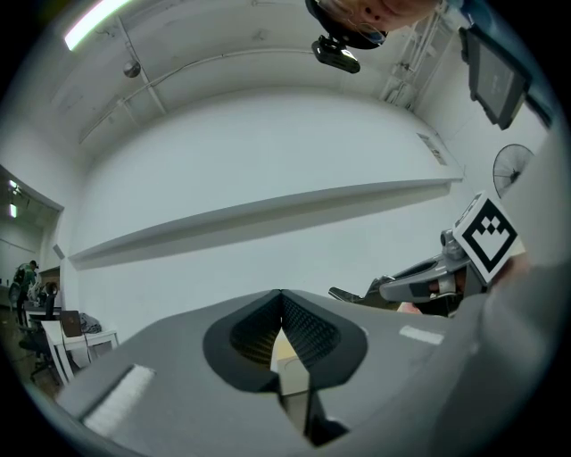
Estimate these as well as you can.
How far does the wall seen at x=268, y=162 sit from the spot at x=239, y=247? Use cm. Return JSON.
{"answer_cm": 58.3}
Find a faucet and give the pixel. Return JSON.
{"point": null}
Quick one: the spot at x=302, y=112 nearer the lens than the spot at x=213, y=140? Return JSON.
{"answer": false}
